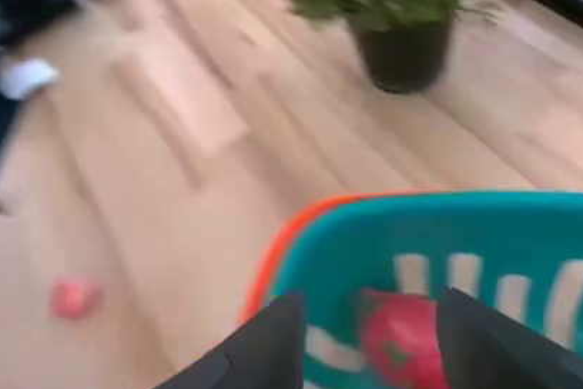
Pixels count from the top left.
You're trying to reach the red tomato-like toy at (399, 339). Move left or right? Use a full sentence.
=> Aligning the TCP with the red tomato-like toy at (399, 339) requires a shift to the right.
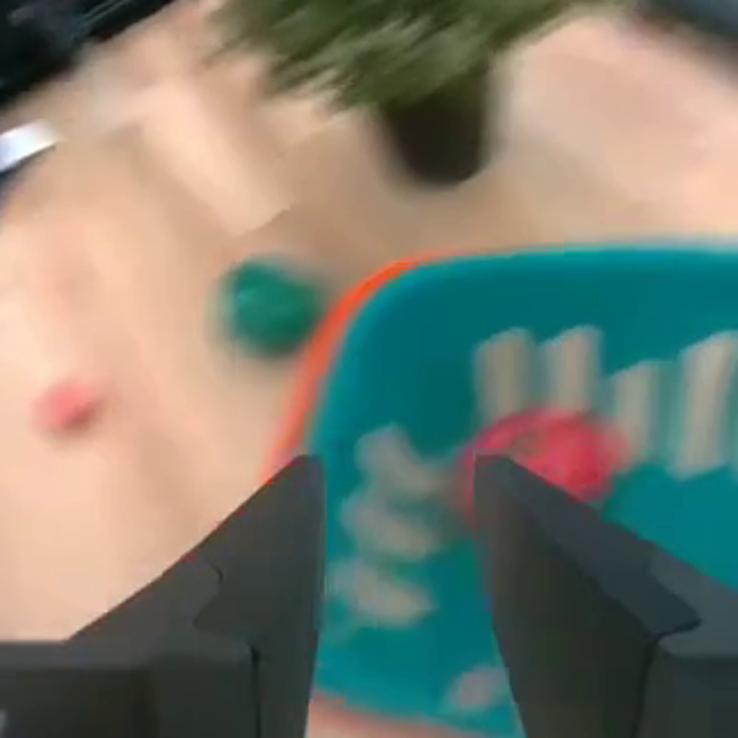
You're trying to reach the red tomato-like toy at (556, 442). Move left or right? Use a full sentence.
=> Aligning the TCP with the red tomato-like toy at (556, 442) requires a shift to the right.
